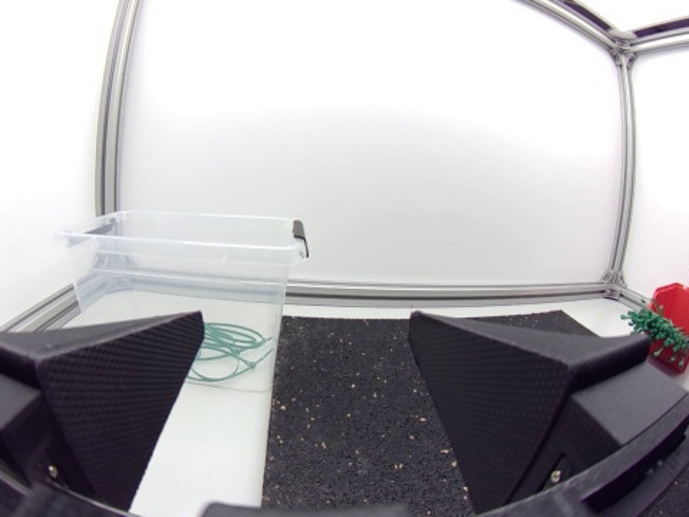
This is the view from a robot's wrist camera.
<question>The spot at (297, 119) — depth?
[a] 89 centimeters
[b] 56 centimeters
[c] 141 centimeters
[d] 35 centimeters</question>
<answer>b</answer>
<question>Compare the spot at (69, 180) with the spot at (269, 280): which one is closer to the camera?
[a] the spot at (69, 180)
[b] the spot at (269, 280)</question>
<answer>b</answer>
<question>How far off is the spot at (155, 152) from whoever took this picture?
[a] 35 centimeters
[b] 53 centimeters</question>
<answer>b</answer>
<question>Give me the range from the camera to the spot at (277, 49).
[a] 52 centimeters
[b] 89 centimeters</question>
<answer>a</answer>
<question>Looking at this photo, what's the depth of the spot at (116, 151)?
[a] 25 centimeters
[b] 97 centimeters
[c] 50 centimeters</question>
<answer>c</answer>
